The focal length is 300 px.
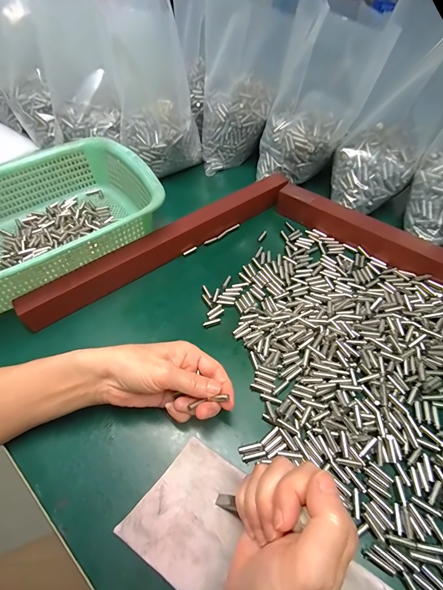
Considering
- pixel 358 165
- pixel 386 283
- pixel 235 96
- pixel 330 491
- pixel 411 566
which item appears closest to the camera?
pixel 330 491

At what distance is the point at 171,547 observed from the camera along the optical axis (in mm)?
224

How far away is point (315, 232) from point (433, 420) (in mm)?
262

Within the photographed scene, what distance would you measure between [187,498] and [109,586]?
77 mm

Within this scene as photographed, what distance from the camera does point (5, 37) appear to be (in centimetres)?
52.4

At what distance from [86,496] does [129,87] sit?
1.751ft

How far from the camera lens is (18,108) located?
0.54 metres

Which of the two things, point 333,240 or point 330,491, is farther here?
point 333,240

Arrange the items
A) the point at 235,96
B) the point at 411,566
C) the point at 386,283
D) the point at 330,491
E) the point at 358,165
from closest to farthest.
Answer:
the point at 330,491
the point at 411,566
the point at 386,283
the point at 358,165
the point at 235,96

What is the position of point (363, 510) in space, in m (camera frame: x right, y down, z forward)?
(0.111, 0.168, 0.239)

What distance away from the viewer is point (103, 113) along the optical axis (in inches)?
20.04

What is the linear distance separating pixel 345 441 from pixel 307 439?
31mm

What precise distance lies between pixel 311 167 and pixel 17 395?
0.47 meters

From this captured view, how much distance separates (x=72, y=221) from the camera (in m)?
0.44

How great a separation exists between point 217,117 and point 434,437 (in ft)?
1.65

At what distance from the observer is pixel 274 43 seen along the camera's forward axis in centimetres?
41.9

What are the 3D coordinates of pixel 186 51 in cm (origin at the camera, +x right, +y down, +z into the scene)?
(-6.1, -41.0, 51.8)

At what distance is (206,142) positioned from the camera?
52.5cm

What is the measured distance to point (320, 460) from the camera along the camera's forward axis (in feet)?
0.85

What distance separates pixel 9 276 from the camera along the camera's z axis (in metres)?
0.30

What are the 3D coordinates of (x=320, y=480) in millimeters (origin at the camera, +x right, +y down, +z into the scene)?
(55, 104, 170)

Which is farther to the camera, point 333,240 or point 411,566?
point 333,240

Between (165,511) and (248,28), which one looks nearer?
(165,511)
